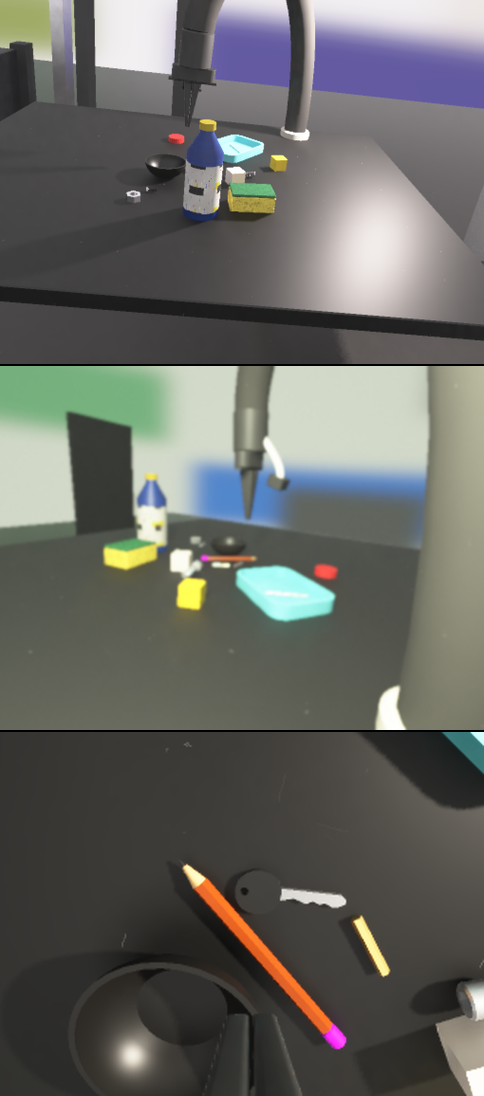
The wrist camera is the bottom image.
* **pixel (191, 794) depth:** 0.165 m
* **pixel (358, 953) depth:** 0.192 m
* **the pencil @ (262, 955) depth:** 0.186 m
* **the key @ (272, 893) depth:** 0.177 m
